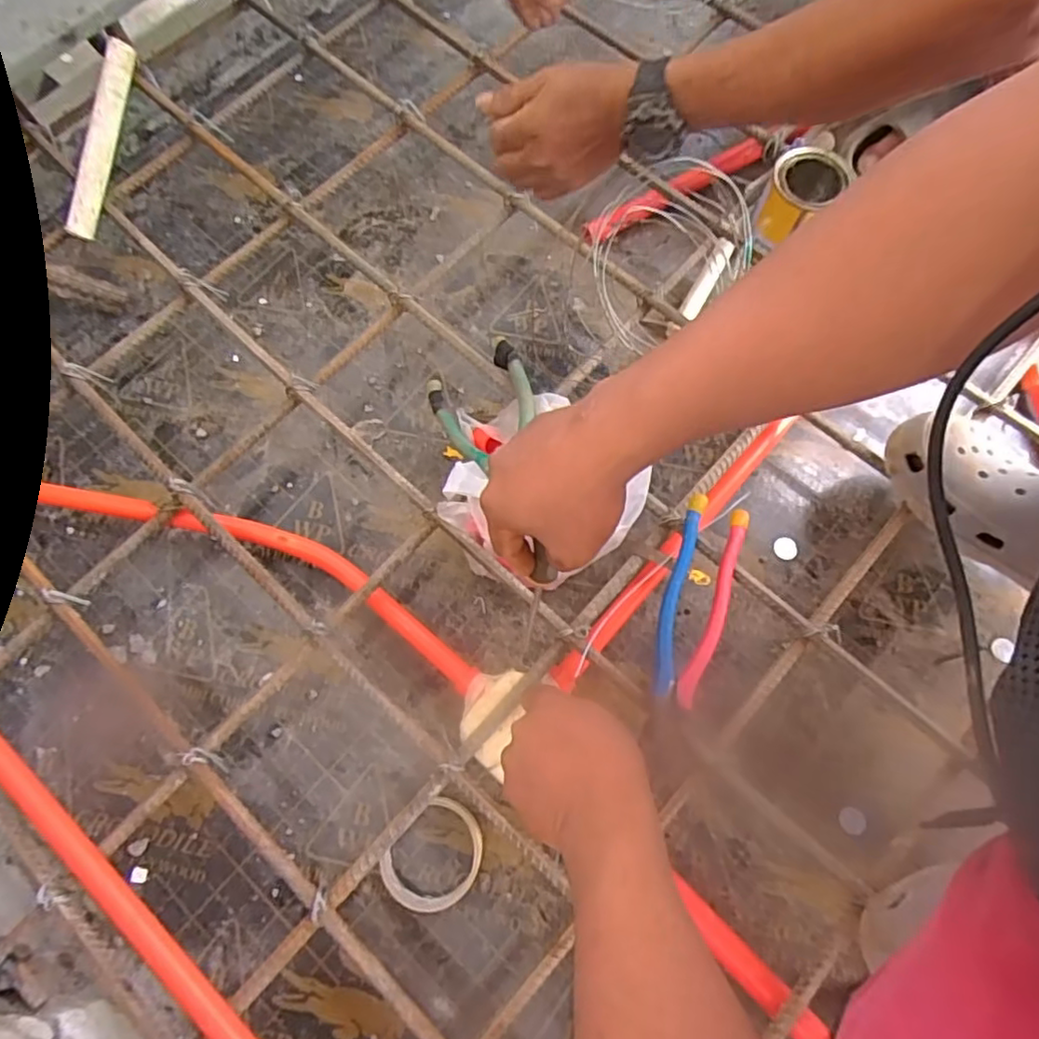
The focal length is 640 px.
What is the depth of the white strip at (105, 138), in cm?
67.2
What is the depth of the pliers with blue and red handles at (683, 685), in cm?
54.7
